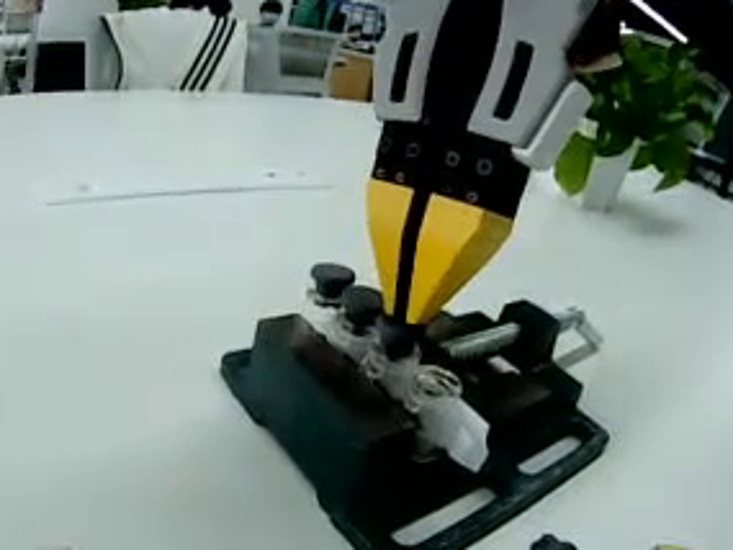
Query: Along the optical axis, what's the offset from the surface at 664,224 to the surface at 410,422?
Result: -60.4 cm
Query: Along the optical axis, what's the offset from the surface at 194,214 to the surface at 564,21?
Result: -29.6 cm
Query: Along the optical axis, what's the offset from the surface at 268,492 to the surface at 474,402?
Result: 3.7 cm
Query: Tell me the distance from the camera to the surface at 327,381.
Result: 19.5 cm
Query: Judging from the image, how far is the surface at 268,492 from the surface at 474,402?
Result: 9.6 cm
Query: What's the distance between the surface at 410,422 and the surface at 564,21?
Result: 14.1 cm
